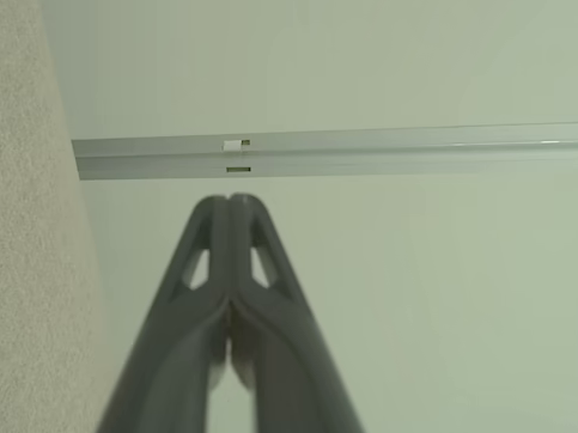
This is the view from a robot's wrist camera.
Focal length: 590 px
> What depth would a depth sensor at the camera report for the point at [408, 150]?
83.4 cm.
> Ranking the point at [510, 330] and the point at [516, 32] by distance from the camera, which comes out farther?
The point at [510, 330].
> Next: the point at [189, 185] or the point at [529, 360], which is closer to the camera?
The point at [189, 185].
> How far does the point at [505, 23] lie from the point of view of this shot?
73.3 cm.
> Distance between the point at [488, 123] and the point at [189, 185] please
42.0 cm.
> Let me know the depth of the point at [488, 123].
81.7 cm.
